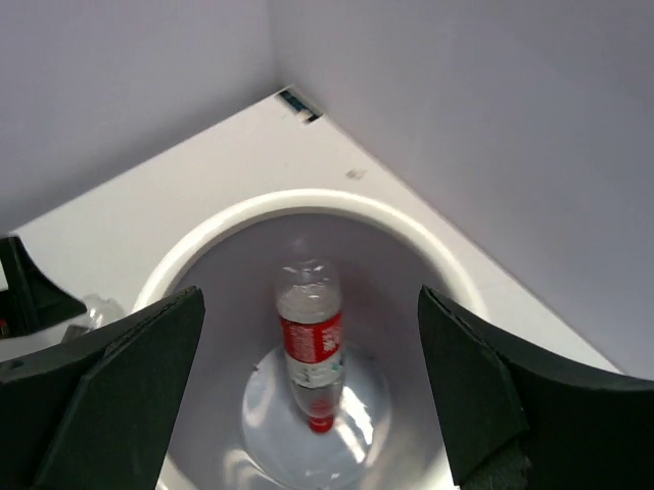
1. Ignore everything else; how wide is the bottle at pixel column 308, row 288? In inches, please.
2.2in
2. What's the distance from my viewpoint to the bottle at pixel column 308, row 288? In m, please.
0.373m
